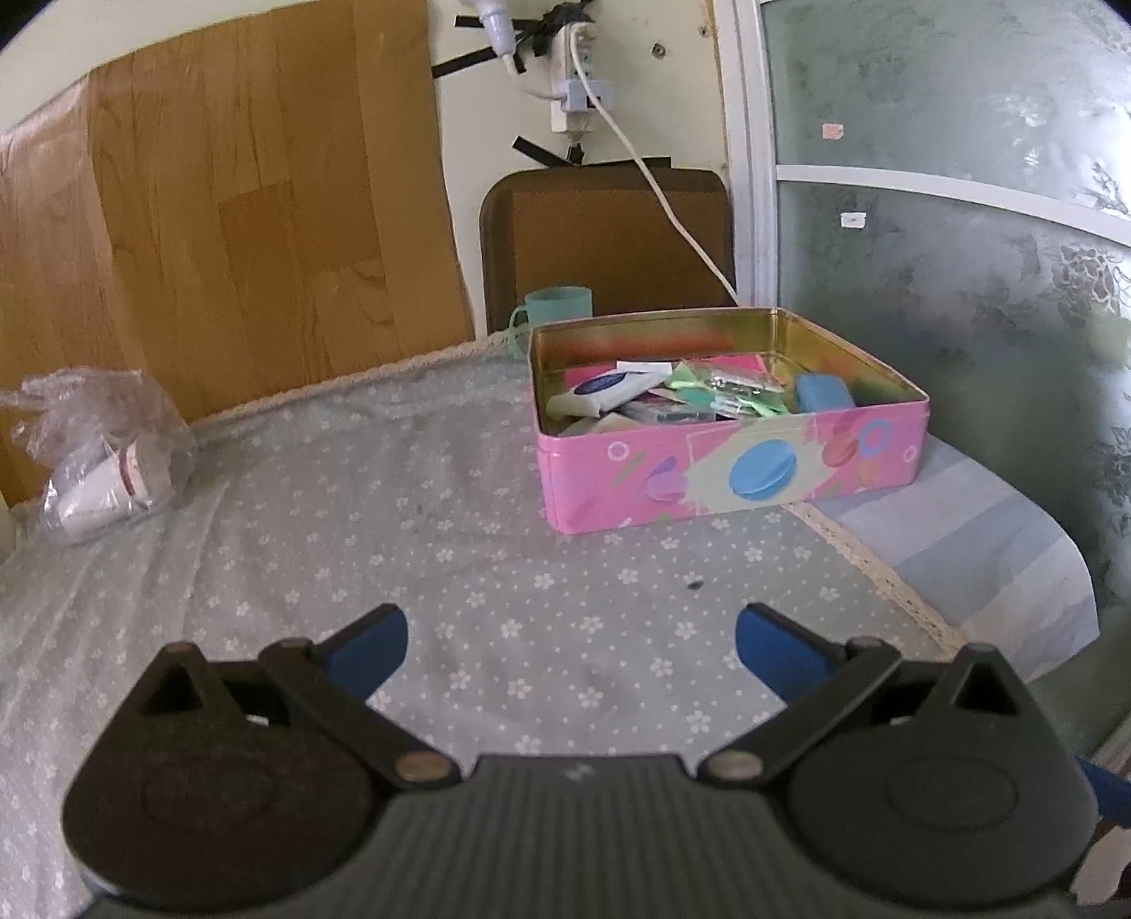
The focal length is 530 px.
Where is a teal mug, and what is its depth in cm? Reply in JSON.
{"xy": [555, 305], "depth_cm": 60.2}
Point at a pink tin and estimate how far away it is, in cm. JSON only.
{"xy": [634, 476], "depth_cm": 33.8}
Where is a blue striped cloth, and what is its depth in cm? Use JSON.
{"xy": [999, 569], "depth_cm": 28.1}
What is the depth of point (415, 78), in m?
0.45
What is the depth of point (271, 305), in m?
0.51
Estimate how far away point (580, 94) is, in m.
0.48
